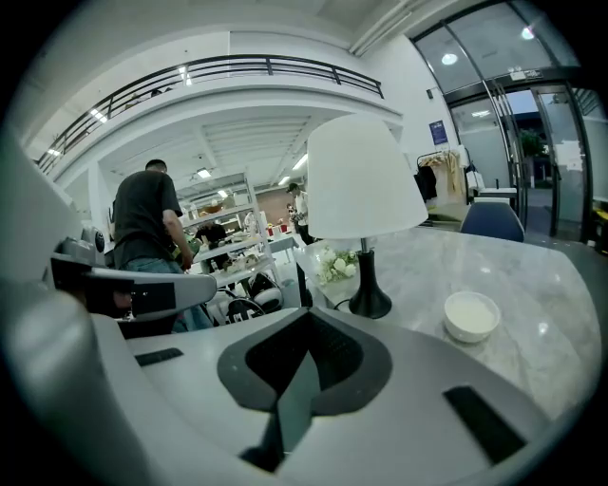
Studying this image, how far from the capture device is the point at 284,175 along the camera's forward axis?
16.306 ft

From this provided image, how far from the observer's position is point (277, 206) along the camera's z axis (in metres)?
6.07

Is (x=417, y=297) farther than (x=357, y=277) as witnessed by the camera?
No

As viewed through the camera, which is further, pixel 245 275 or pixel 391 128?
pixel 391 128

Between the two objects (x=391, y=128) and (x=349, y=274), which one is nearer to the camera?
(x=349, y=274)

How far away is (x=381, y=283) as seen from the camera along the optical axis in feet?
1.23

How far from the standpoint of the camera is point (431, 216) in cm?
173.5

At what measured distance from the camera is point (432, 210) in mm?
1609

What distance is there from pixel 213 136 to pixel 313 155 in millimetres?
2921

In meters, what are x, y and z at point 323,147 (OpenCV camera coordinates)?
(0.022, -0.133, 0.186)

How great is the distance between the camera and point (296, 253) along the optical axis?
0.83 metres

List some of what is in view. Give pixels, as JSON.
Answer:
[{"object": "mezzanine railing", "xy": [265, 65]}]

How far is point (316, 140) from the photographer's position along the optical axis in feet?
0.62

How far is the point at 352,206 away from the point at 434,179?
3415 mm

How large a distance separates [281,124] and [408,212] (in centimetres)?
311.5

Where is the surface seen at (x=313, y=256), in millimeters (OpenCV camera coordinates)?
(29, 86, 716)

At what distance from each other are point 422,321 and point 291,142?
396.4cm

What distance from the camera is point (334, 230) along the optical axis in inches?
7.54
